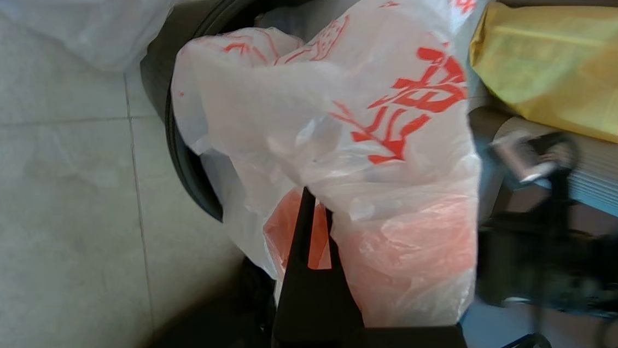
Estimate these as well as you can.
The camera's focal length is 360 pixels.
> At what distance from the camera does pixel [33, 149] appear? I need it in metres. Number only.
0.466
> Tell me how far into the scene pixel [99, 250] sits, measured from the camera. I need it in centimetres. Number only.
56.0
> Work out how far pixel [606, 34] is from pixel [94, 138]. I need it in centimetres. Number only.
88.3
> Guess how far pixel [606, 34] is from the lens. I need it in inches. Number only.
25.6
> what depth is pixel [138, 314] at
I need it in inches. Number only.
25.0
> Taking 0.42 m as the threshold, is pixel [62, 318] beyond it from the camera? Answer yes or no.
yes
